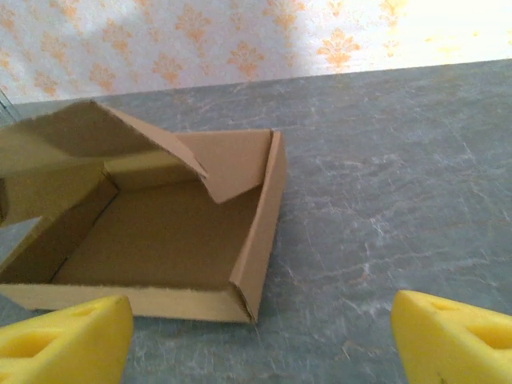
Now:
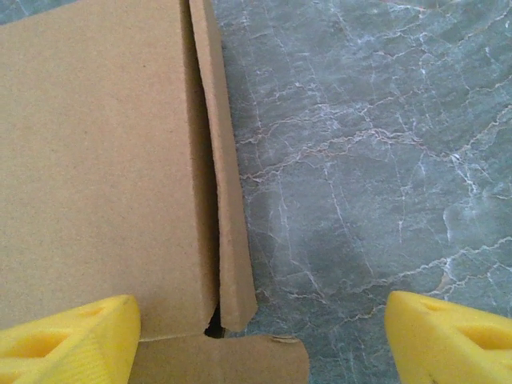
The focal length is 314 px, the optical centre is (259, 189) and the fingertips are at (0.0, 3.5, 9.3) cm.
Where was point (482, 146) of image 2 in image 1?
[386, 216]
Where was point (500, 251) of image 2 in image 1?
[394, 261]
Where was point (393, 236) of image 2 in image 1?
[337, 253]
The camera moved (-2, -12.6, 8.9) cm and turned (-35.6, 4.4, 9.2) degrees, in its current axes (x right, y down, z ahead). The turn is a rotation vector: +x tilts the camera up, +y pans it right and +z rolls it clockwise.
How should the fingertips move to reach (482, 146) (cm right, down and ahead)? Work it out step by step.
In image 1: (386, 216)
Lens distortion: small
Corrected for the turn = (386, 216) rotated by (35.6, -4.4, -9.2) degrees = (363, -18)
Disparity in y = -18 - 146 = -164 px
Pixels from centre = -18 - 189 = -207 px
Depth = (focal length * move down - pixels from centre * move ahead) / disparity = (314 * (-12.6) - (-207) * 8.9) / (-164) = (-3956.4 - (-1842.3)) / (-164) = -2114.1 / (-164) = 12.9 cm
Right of the camera = (x - centre x) * depth / focal length = (482 - 259) * 12.9 / 314 = 9.2 cm
Down from the camera = (y - centre y) * depth / focal length = (146 - 189) * 12.9 / 314 = -1.8 cm
From the fingertips = (right, down, depth) - fingertips = (9.2, -1.8, 12.9) - (0.0, 3.5, 9.3) = (9.2, -5.3, 3.6) cm
Between the fingers? no
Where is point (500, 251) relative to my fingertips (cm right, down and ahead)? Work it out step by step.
In image 1: (394, 261)
Lens distortion: small
Corrected for the turn = (394, 261) rotated by (35.6, -4.4, -9.2) degrees = (368, 37)
Disparity in y = 37 - 251 = -214 px
Pixels from centre = 37 - 189 = -152 px
Depth = (focal length * move down - pixels from centre * move ahead) / disparity = (314 * (-12.6) - (-152) * 8.9) / (-214) = (-3956.4 - (-1352.8)) / (-214) = -2603.6 / (-214) = 12.2 cm
Right of the camera ~ 9.5 cm
Down from the camera ~ 2.5 cm
From the fingertips = (right, down, depth) - fingertips = (9.5, 2.5, 12.2) - (0.0, 3.5, 9.3) = (9.5, -1.0, 2.9) cm
Between the fingers? no
